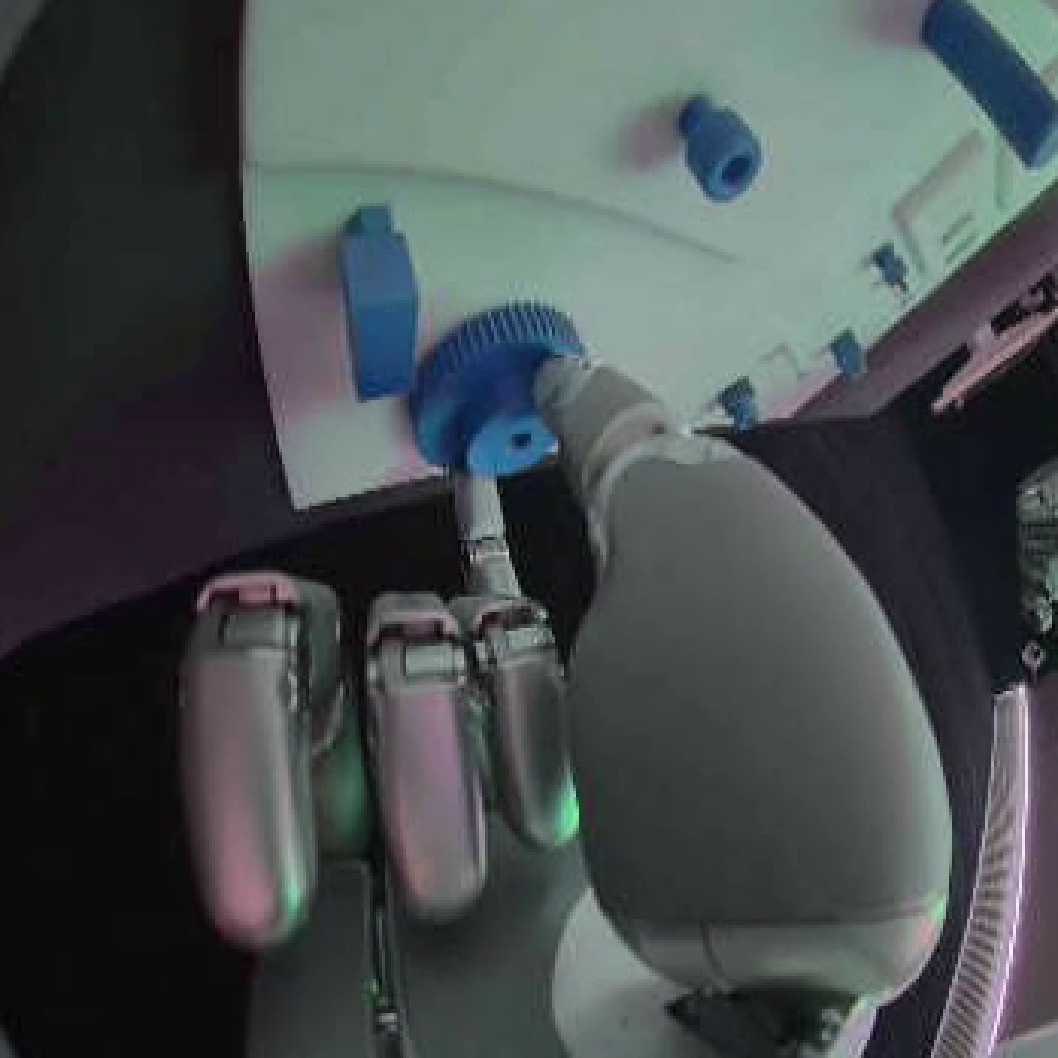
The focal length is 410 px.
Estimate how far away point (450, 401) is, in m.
0.111
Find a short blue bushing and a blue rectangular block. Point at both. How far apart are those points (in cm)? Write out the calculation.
Short blue bushing: at (723, 147), depth ≈ 5.7 cm
Blue rectangular block: at (380, 298), depth ≈ 5.7 cm
Difference across the image ≈ 6.3 cm
Depth difference = 5.7 − 5.7 = 0.0 cm
Distance = √(difference across the image² + depth difference²) = √(6.3² + 0.0²) = 6.3 cm
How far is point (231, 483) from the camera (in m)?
0.103
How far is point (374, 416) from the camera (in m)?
0.114
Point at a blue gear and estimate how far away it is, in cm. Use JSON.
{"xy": [492, 383], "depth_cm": 11.3}
